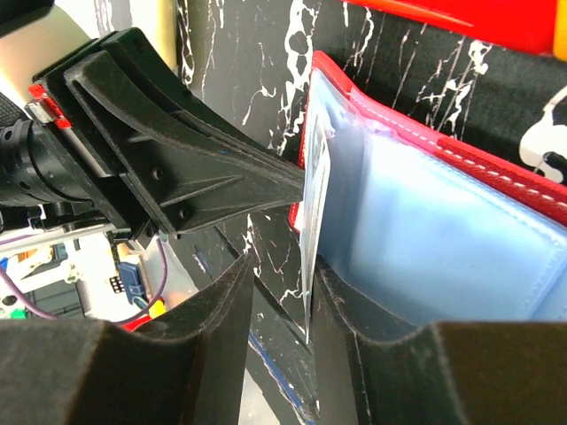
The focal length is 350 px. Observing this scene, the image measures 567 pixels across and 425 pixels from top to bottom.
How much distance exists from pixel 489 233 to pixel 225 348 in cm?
8.0

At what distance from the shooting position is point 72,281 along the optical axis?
1.336 m

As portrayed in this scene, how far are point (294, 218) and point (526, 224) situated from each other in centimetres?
13.4

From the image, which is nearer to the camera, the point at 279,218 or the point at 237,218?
the point at 279,218

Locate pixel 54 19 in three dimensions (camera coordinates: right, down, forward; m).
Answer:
(-0.105, -0.091, 0.158)

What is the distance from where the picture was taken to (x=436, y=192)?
10.9 centimetres

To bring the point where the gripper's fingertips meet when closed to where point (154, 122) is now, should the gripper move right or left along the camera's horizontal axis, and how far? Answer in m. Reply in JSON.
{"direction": "left", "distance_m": 0.059}

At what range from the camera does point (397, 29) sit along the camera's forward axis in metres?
0.132

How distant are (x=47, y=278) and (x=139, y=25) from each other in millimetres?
1337

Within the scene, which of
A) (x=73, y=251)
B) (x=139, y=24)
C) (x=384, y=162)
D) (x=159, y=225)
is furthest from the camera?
(x=73, y=251)

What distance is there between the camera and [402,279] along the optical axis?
0.128m

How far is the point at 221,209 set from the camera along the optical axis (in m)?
0.204

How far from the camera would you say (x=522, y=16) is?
0.067m

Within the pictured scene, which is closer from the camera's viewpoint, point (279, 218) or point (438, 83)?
point (438, 83)

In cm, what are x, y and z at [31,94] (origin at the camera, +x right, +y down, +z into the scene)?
(-10.7, -5.2, 14.5)

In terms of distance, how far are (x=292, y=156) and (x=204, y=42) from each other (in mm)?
134

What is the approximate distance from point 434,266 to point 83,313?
117.07 inches

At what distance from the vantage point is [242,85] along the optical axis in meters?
0.236

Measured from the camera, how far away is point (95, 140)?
15.8cm

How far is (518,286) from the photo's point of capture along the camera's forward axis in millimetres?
98

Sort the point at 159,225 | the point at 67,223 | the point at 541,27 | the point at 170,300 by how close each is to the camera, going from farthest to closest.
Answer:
the point at 170,300 → the point at 67,223 → the point at 159,225 → the point at 541,27

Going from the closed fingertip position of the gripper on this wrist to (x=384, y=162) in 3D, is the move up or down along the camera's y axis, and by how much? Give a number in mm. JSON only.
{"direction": "up", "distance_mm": 38}

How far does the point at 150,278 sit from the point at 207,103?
554mm

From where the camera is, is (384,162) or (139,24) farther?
(139,24)

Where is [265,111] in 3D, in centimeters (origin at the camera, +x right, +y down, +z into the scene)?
(-1.2, -6.7, 22.1)

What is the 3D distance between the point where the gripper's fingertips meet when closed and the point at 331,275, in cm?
3.9

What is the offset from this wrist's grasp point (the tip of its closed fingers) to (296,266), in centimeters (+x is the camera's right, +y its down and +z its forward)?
(1.0, 1.5, 8.7)
